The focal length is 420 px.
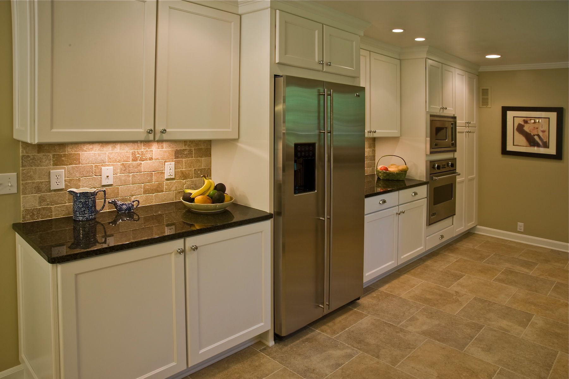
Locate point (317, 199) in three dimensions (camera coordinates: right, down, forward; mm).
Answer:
(228, 68, 2850)

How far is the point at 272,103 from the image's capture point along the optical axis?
2.60 metres

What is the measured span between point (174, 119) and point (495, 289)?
316 centimetres

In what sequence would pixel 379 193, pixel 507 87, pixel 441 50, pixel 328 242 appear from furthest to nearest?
pixel 507 87 → pixel 441 50 → pixel 379 193 → pixel 328 242

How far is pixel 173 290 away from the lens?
220 centimetres

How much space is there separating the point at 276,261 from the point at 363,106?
4.36 feet

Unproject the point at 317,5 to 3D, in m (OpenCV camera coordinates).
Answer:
(0.22, -1.23, 2.79)

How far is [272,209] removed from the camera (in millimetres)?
2676

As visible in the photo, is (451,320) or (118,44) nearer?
(118,44)

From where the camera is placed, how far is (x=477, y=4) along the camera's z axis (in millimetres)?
2801

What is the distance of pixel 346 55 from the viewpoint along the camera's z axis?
3145mm

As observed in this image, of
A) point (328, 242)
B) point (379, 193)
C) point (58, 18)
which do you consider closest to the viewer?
point (58, 18)

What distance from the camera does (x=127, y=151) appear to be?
8.69 ft

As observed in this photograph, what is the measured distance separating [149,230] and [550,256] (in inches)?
181

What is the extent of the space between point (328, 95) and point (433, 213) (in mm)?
2319

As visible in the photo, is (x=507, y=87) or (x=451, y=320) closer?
(x=451, y=320)

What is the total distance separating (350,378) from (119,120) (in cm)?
196

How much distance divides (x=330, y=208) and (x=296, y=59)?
3.43 feet

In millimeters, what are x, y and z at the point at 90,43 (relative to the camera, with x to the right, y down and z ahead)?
(-983, -740, 2105)

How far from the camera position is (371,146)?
460 centimetres

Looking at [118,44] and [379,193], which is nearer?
[118,44]

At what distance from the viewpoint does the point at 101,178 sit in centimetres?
254

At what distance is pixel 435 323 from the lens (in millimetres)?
3115
